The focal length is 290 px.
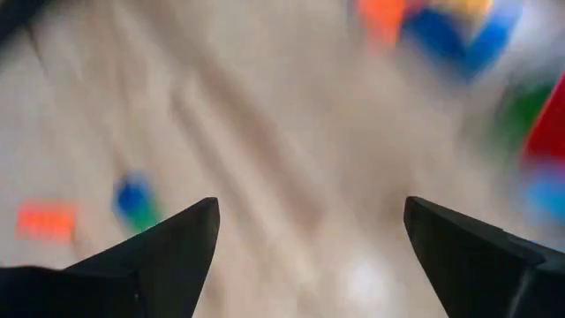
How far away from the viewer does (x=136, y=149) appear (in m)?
0.357

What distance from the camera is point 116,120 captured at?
14.51 inches

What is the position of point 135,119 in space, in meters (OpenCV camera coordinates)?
(-0.193, -0.051, 0.363)

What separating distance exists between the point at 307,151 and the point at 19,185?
398 mm

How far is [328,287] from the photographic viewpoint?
0.960 feet

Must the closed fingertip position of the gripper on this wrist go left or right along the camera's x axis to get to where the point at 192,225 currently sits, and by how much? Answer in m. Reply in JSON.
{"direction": "left", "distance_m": 0.038}

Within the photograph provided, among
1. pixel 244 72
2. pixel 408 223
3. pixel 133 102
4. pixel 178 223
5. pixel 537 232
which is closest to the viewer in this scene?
pixel 178 223

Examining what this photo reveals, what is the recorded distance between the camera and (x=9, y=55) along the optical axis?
42.2 centimetres

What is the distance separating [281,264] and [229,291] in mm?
65

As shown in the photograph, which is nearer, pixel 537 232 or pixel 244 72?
pixel 537 232

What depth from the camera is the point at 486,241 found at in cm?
6.9

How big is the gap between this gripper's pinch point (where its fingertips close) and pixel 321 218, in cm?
19.9

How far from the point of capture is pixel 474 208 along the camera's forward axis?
274mm

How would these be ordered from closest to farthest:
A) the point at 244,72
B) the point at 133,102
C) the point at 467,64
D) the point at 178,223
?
the point at 178,223 < the point at 467,64 < the point at 244,72 < the point at 133,102

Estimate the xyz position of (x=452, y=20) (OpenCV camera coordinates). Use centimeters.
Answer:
(17.1, -14.5, 29.6)

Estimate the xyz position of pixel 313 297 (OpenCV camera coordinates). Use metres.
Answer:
(0.027, 0.141, 0.295)

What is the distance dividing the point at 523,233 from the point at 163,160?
15.12 inches

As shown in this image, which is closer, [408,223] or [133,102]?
[408,223]

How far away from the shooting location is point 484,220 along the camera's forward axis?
0.271m

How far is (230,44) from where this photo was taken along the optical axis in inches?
13.67

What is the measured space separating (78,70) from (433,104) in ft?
1.490

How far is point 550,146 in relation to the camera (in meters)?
0.195

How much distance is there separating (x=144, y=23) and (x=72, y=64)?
120 millimetres

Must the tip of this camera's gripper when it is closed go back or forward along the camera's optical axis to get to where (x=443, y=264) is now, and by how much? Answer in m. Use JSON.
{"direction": "back", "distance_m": 0.025}

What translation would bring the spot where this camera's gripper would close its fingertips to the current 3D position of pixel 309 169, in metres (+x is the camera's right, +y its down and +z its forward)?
(0.013, -0.009, 0.201)

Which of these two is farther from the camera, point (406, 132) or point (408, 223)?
point (406, 132)

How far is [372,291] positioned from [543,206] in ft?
0.578
